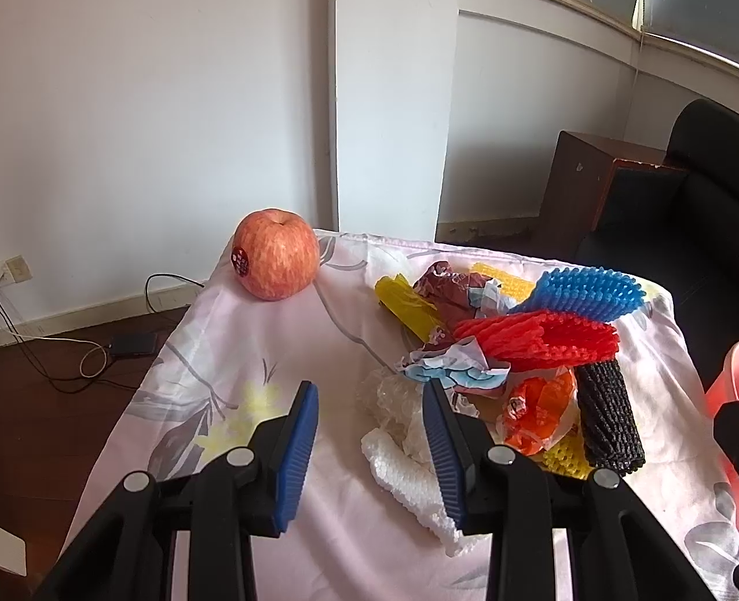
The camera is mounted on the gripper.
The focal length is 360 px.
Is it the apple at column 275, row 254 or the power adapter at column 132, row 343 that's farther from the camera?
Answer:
power adapter
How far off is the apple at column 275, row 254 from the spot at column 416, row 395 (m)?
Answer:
0.163
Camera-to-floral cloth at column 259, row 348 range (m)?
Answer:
0.280
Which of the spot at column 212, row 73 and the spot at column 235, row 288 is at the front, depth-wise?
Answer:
spot at column 235, row 288
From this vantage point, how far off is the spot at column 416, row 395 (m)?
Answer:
0.206
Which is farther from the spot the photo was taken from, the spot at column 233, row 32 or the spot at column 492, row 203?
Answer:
spot at column 492, row 203
